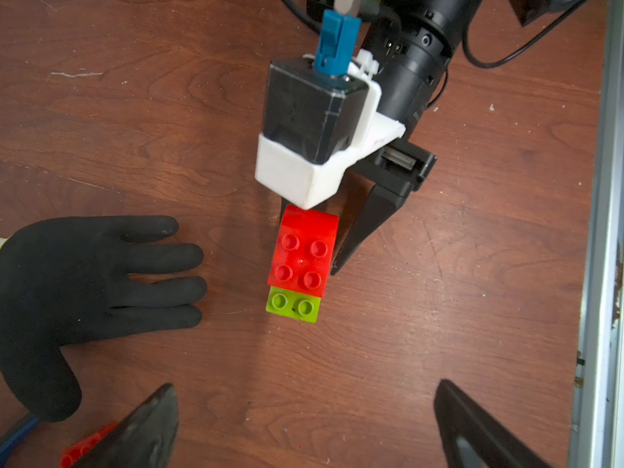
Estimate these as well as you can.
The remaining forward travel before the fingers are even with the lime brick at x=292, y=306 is 7 centimeters.
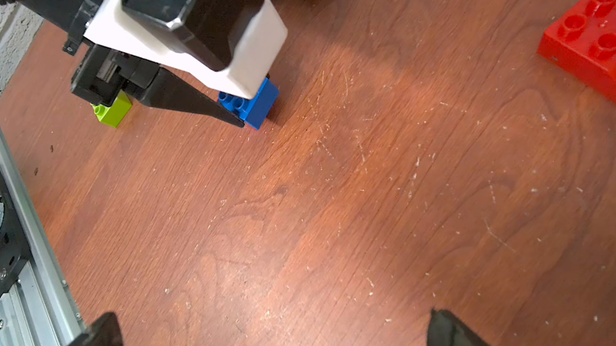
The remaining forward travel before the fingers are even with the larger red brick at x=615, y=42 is 9 centimeters.
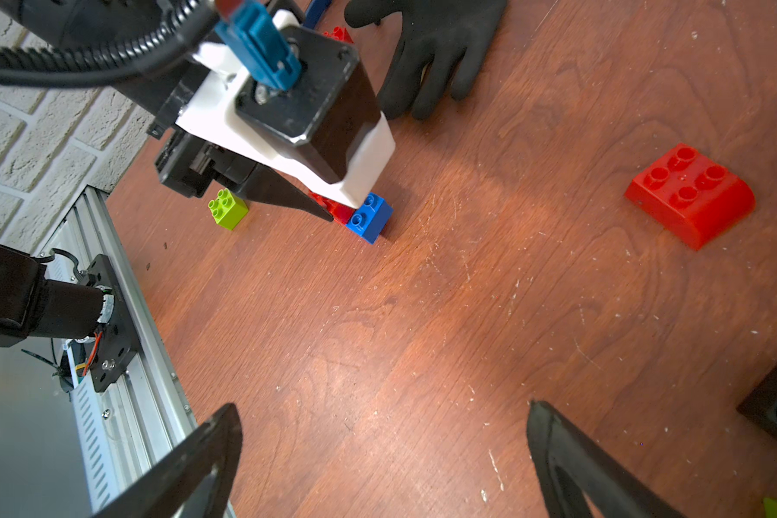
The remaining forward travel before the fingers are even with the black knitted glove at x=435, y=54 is 25 centimeters.
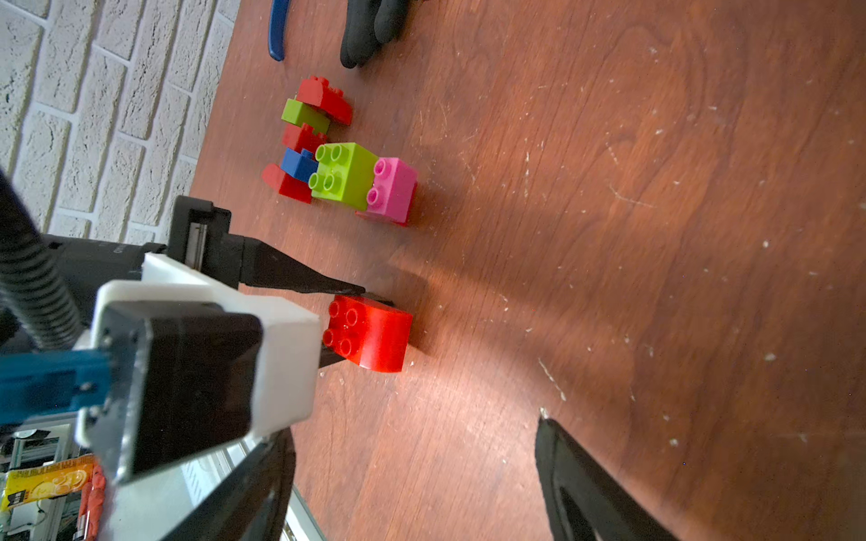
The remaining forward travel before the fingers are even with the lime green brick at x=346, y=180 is 11 centimeters.
